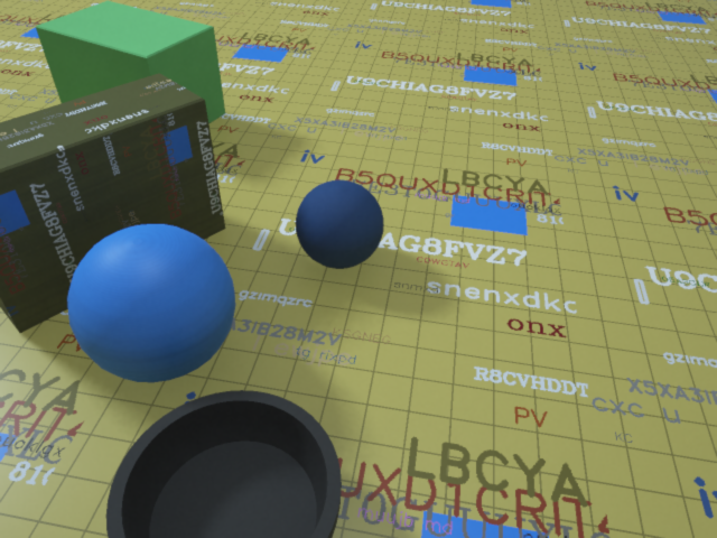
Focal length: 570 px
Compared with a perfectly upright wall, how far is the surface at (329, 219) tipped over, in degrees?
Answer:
43°
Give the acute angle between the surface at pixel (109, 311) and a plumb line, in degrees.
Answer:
40°
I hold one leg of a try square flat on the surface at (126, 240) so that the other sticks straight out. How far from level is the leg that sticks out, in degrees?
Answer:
80°
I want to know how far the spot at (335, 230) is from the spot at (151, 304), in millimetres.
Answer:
85 millimetres
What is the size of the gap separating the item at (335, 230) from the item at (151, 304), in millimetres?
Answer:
40 millimetres
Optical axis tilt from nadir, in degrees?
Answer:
48°
